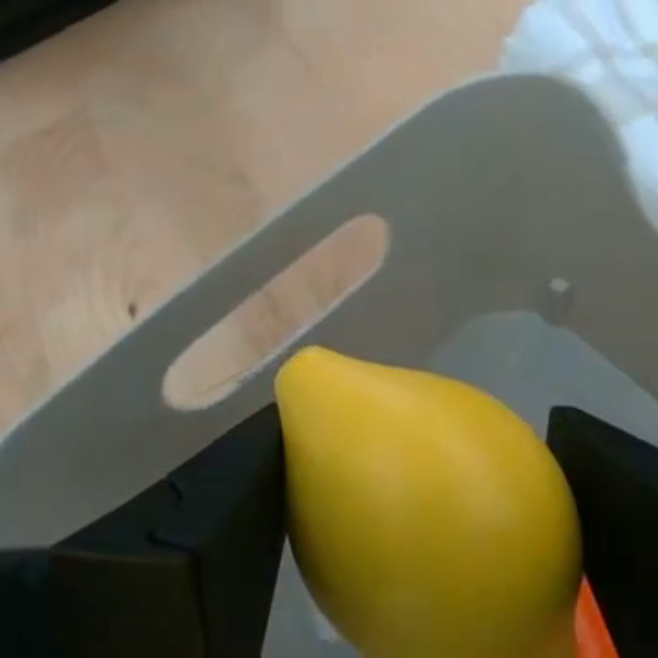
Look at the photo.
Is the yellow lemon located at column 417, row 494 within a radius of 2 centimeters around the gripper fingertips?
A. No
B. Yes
A

